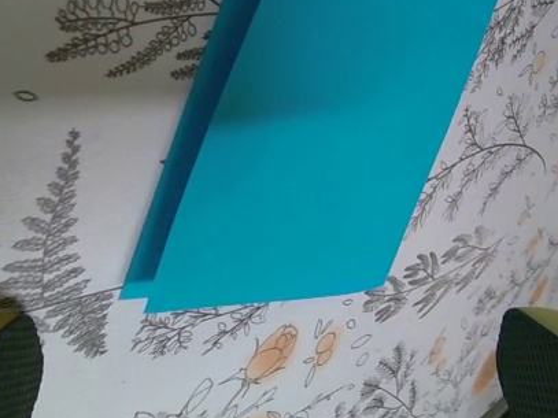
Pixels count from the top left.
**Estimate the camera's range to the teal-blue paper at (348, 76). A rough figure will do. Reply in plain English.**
13 cm or so.

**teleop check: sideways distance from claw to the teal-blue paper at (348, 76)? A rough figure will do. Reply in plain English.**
Estimate: 2 cm right.

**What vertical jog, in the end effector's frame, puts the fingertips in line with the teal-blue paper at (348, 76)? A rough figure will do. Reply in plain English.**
Approximately 3 cm up.

